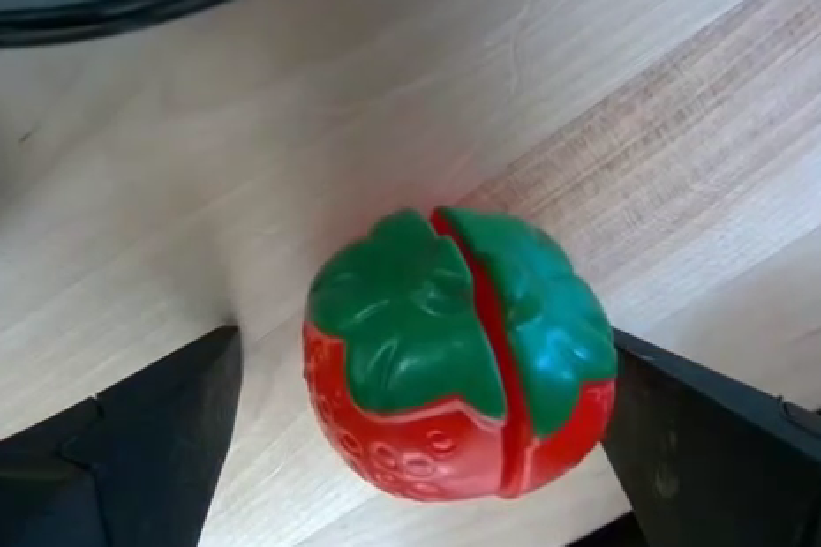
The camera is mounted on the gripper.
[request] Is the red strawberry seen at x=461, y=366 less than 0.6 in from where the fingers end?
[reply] No.
